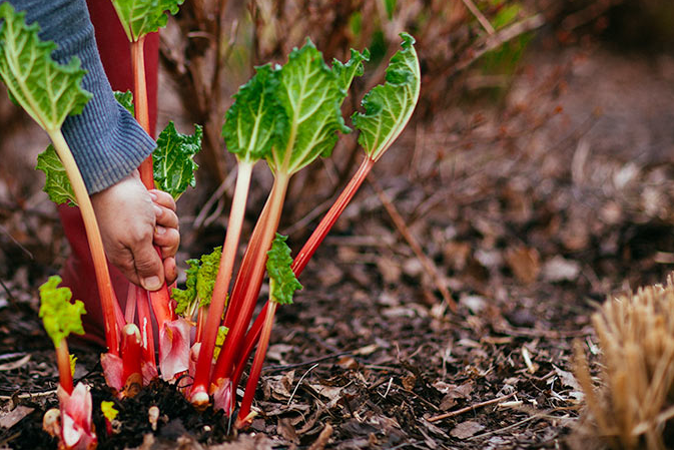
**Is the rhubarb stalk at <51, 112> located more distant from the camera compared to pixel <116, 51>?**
No

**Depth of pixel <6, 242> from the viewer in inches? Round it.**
58 in

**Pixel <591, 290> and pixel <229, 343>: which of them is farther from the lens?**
Pixel <591, 290>

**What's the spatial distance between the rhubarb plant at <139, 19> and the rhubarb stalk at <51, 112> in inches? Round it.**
5 in

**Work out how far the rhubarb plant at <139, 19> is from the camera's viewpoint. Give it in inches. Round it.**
39 in

